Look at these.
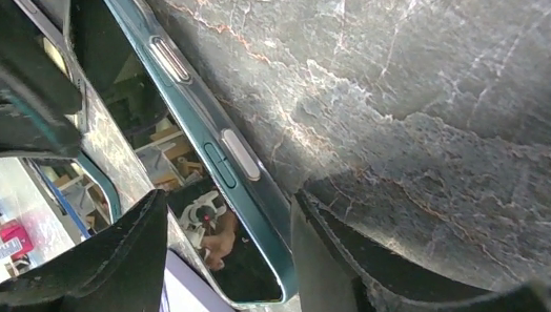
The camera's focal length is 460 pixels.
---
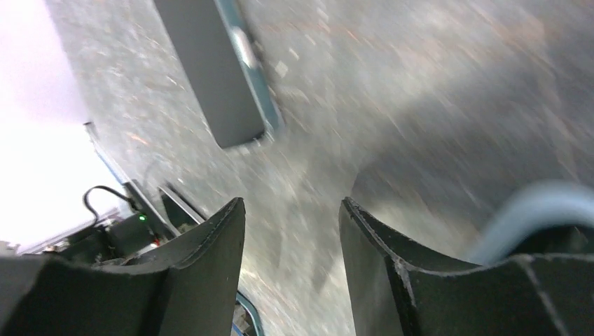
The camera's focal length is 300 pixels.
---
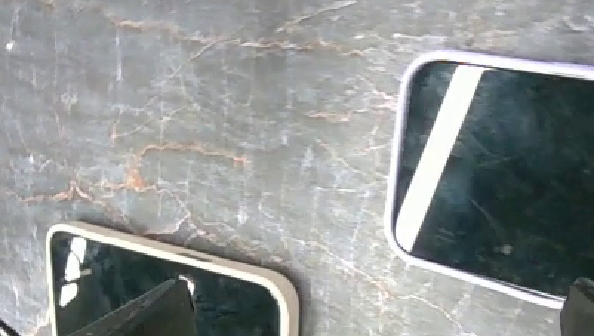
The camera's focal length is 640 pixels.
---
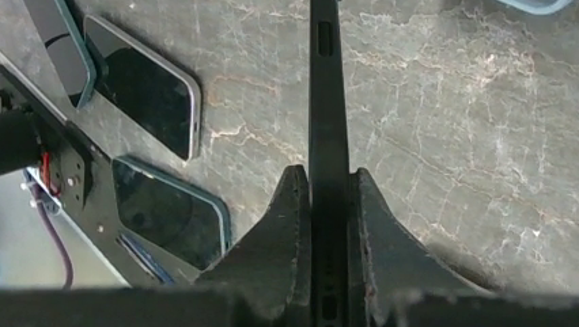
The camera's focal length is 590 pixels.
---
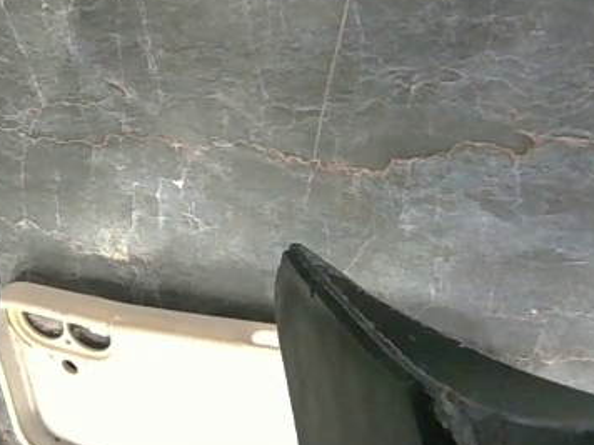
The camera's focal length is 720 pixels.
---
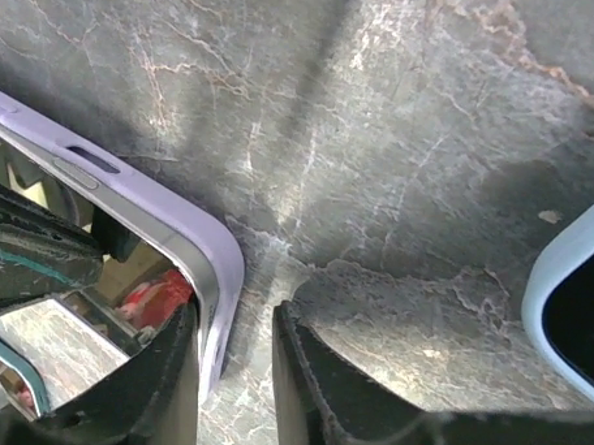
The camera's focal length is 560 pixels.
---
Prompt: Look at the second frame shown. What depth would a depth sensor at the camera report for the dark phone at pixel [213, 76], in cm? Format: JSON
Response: {"result_cm": 20.6}

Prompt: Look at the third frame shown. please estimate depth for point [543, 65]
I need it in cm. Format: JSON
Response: {"result_cm": 19.1}

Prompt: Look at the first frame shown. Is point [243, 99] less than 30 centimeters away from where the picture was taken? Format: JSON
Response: {"result": true}

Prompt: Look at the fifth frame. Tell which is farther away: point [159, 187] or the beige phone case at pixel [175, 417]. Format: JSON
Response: {"result": "beige phone case at pixel [175, 417]"}

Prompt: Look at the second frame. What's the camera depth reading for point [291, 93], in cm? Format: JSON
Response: {"result_cm": 15.9}

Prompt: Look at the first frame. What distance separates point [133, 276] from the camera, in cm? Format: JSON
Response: {"result_cm": 9.2}

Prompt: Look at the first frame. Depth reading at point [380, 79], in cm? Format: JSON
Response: {"result_cm": 11.1}

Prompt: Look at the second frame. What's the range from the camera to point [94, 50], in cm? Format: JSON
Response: {"result_cm": 37.9}

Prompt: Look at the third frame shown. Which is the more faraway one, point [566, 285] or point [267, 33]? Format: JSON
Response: {"result": "point [267, 33]"}

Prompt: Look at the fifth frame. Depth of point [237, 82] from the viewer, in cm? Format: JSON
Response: {"result_cm": 17.2}

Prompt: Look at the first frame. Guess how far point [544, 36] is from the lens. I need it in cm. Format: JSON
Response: {"result_cm": 8.4}

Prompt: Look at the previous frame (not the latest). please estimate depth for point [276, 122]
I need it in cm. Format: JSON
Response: {"result_cm": 17.6}

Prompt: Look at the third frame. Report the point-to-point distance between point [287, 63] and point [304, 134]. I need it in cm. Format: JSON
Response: {"result_cm": 2.8}

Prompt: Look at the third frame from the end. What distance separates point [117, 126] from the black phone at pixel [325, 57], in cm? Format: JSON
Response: {"result_cm": 42.2}

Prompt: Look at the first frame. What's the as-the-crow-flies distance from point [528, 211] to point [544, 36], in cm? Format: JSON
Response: {"result_cm": 3.8}

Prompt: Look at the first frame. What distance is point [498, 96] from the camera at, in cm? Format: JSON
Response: {"result_cm": 9.4}

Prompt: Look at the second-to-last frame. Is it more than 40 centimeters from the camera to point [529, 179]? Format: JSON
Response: {"result": false}

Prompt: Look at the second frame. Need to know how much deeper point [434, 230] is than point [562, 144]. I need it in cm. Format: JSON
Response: {"result_cm": 4.3}

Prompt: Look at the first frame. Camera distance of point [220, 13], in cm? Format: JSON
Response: {"result_cm": 14.0}

